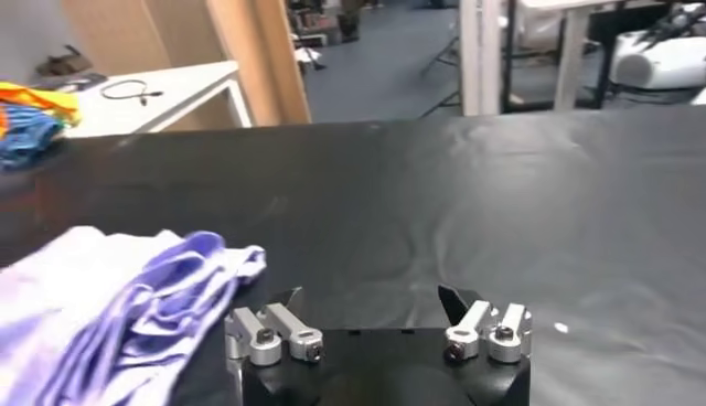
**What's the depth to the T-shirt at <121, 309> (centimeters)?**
29.2 cm

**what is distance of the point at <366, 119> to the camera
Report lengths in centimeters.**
268.6 cm

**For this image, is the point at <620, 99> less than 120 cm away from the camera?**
No

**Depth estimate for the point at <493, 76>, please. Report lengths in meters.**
1.167 m

